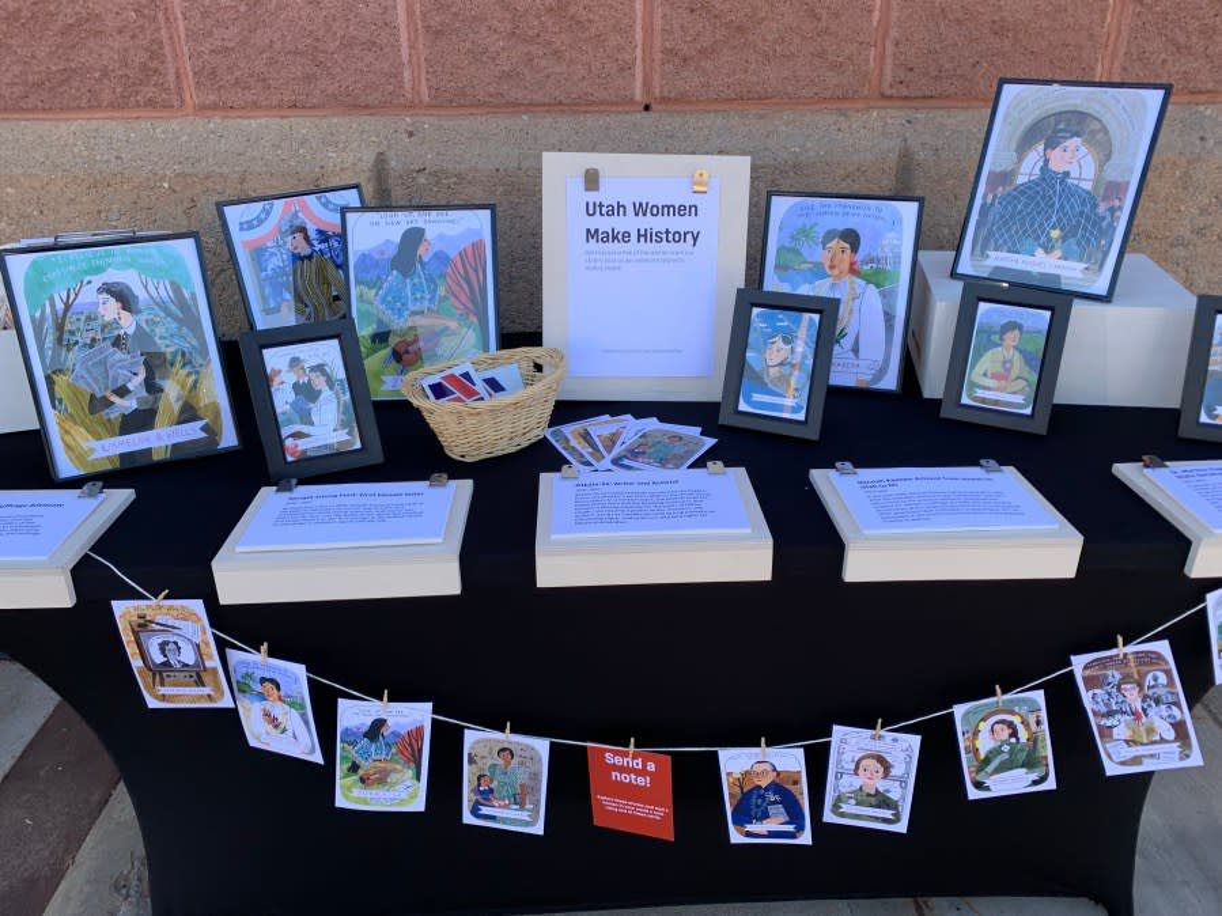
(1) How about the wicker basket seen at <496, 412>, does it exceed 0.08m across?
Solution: yes
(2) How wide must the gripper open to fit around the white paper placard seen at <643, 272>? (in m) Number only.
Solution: 0.29
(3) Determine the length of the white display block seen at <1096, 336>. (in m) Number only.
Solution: 0.40
